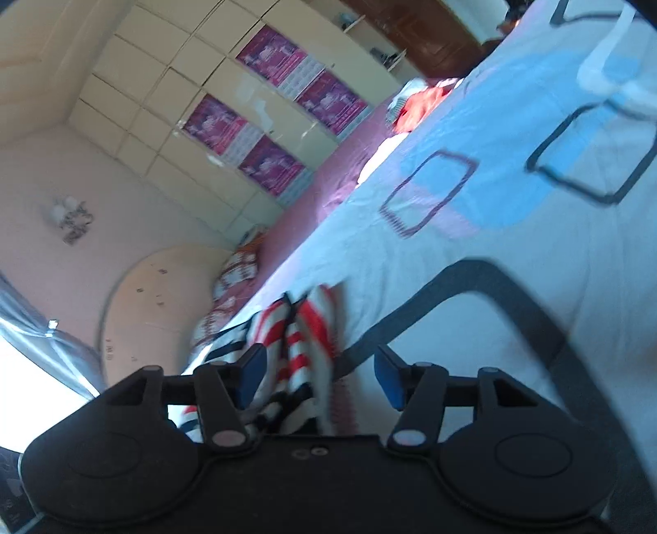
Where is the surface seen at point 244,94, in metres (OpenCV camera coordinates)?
(-0.665, -1.562, 2.160)

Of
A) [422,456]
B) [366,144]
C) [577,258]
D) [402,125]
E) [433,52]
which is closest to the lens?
[422,456]

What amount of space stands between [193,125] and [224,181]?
608mm

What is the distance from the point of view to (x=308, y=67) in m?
2.085

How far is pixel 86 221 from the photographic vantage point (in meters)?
1.606

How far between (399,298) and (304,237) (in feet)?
4.389

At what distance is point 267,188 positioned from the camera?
264.9cm

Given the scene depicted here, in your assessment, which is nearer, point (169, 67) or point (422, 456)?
point (422, 456)

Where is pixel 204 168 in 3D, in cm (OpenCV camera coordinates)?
(-107.2, -101.0, 247.7)

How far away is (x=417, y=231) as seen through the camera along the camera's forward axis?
0.285 m

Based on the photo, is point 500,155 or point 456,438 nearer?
point 456,438

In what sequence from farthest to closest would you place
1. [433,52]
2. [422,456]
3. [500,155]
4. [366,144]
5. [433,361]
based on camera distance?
[433,52] > [366,144] > [500,155] > [433,361] > [422,456]

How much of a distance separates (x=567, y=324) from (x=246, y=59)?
2731mm

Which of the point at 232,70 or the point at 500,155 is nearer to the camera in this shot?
the point at 500,155

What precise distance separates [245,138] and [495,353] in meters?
2.675

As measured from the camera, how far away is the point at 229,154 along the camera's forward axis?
2.440m

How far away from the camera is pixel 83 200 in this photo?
1750mm

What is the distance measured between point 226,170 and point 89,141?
1538 mm

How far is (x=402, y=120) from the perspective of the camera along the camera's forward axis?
1169mm

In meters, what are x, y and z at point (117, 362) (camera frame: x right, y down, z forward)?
(-1.058, 0.415, 1.273)

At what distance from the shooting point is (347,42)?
6.476 feet

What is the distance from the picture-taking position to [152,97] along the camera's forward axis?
6.653 ft

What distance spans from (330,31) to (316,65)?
33.9 cm
